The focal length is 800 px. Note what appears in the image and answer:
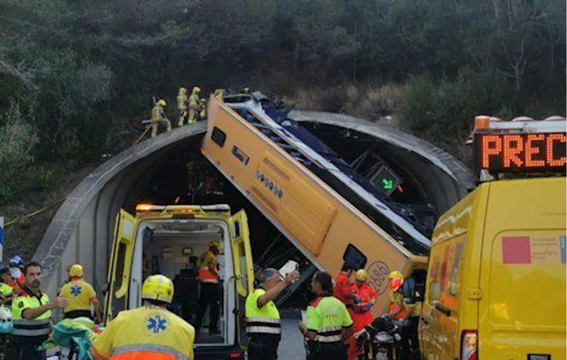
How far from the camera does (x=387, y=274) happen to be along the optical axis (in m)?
13.1

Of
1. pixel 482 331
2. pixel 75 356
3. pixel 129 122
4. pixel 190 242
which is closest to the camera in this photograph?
pixel 482 331

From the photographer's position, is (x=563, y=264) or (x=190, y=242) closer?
(x=563, y=264)

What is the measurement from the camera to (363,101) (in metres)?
25.8

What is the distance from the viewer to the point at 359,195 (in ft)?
48.4

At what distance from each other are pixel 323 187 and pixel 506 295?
9.60 m

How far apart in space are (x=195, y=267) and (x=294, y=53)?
17.4 metres

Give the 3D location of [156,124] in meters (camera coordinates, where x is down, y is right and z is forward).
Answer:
(-1.51, -3.45, 21.70)

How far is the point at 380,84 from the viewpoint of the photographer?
1064 inches

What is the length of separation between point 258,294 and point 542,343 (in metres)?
3.96

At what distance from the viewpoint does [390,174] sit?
2042 cm

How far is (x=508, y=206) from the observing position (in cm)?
476

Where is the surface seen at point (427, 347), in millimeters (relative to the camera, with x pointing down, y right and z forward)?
(1378, 1185, 6559)

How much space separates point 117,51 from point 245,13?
5.46m

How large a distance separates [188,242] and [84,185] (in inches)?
190

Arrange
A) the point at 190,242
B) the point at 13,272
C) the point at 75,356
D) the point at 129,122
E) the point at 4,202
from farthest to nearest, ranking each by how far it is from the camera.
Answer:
the point at 129,122
the point at 4,202
the point at 190,242
the point at 13,272
the point at 75,356

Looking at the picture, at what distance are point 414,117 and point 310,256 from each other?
384 inches

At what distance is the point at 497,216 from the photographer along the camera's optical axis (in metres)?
4.75

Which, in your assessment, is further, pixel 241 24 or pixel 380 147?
pixel 241 24

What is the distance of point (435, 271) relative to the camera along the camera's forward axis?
6.89 meters

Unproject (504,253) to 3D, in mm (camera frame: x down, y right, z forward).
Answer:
(433, 1297, 4688)

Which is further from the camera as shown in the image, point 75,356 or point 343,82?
point 343,82

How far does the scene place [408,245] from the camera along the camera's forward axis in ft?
45.1
